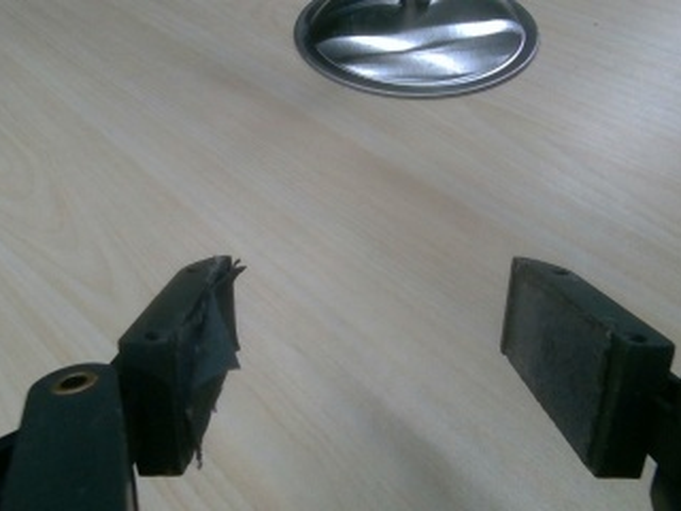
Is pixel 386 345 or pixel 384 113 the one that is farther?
pixel 384 113

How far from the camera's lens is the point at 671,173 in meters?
0.212

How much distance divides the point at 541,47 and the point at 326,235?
0.184 meters

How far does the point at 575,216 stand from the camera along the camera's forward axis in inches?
7.80

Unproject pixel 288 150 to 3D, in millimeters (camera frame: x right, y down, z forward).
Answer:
(-25, -51, 224)

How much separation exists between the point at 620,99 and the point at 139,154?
0.248 meters

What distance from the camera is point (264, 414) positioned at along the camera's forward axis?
15.0cm

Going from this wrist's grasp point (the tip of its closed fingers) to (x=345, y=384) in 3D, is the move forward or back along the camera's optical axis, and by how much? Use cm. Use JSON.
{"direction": "forward", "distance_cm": 4.3}

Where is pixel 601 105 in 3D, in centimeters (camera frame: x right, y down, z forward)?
(13.4, -7.7, 24.1)

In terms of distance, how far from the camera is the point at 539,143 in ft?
0.737

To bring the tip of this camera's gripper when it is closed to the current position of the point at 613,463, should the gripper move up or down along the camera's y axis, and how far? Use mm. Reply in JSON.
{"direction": "down", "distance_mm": 26}

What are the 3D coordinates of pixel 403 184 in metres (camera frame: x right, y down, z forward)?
(0.028, -0.032, 0.210)

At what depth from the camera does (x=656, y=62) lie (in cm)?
26.2

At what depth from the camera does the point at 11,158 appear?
0.226 meters

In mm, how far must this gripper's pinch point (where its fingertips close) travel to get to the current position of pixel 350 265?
72

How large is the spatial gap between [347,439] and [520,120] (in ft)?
0.583

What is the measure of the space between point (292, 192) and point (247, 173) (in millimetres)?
25

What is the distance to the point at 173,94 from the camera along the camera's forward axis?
0.830ft

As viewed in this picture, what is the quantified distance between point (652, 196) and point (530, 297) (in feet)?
0.499

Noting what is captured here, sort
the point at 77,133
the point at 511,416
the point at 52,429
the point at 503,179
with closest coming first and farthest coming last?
the point at 52,429 < the point at 511,416 < the point at 503,179 < the point at 77,133

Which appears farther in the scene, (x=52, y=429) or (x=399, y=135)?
(x=399, y=135)

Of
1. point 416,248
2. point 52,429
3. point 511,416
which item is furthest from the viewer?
point 416,248

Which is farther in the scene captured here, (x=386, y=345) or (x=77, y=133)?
(x=77, y=133)

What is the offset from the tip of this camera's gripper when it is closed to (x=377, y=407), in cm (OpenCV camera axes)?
(0.7, 4.3, 3.9)

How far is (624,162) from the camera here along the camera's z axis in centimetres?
21.6

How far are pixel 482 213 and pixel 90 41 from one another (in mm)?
263

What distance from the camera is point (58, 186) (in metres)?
0.213
